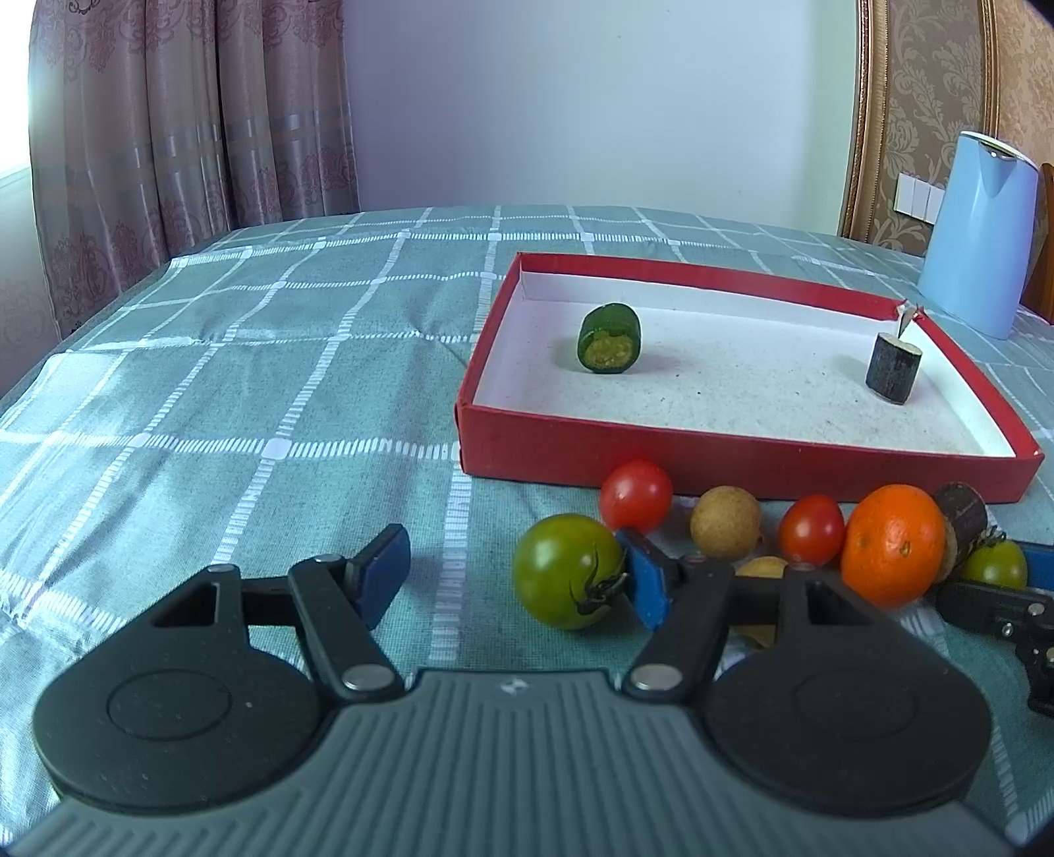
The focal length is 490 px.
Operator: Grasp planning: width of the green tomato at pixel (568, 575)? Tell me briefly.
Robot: Close to 31 mm.
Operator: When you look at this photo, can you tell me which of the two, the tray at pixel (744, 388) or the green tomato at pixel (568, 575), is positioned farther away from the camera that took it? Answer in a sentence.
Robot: The tray is further.
